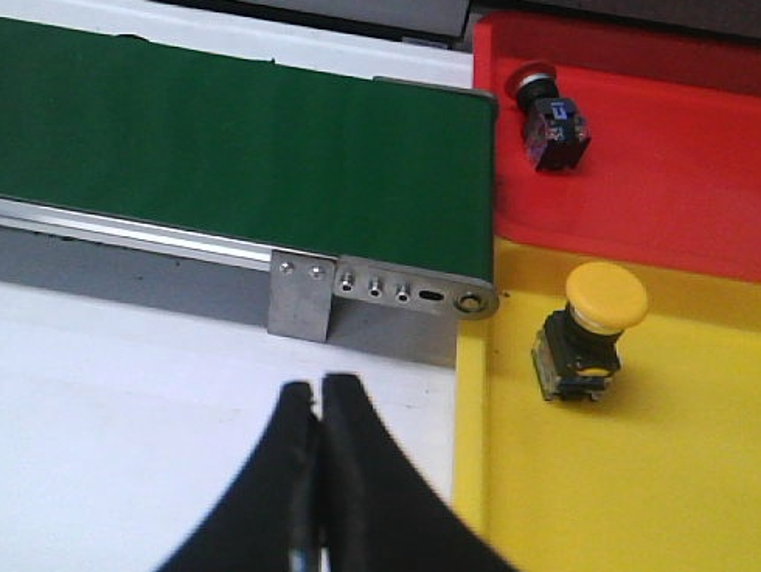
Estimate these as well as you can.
Prompt: Wider than 1.7 centimetres? I mean the yellow button seen at [609, 302]. (yes/no)
Response: Yes.

Prompt: Wider than 5 centimetres? I mean the yellow-capped btn seen at [575, 359]. (yes/no)
Response: No.

Prompt: How long is the yellow-capped btn seen at [575, 359] in reality? Say it as you would aloud.
Response: Eight centimetres.

Prompt: Which is closest to the camera between the red tray seen at [693, 177] and the yellow button seen at [609, 302]?
Response: The yellow button.

